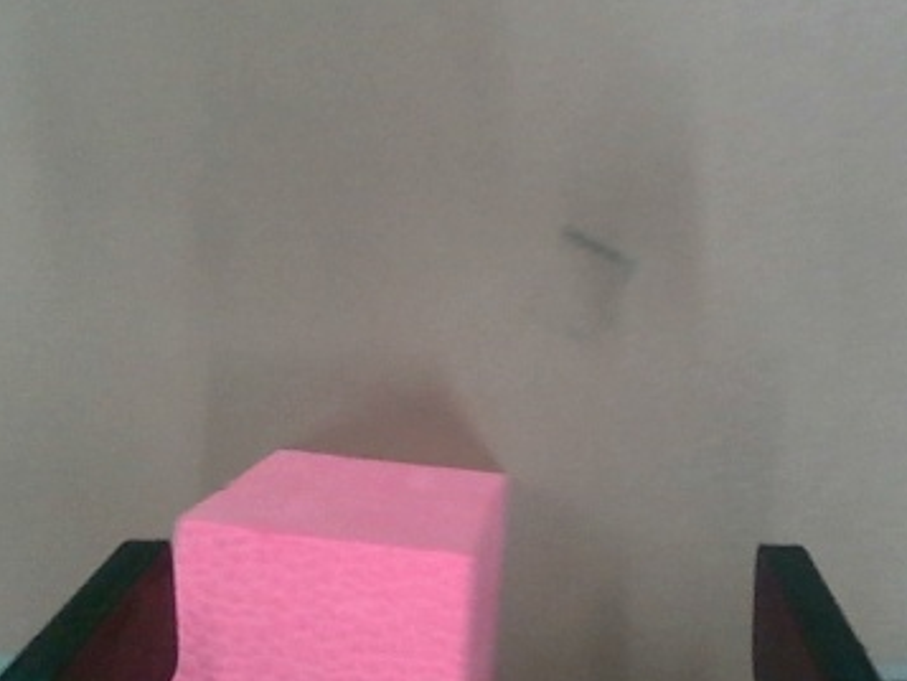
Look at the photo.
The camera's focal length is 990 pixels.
- What's the z-distance of the red block seen at column 341, row 626 from the camera? Give it in cm. Tell me briefly.
- Looks like 17 cm.
- Aligning with the red block seen at column 341, row 626. Lateral correction? Vertical correction? Give it in cm. Tell me briefly.
- 2 cm left and 1 cm down should do it.
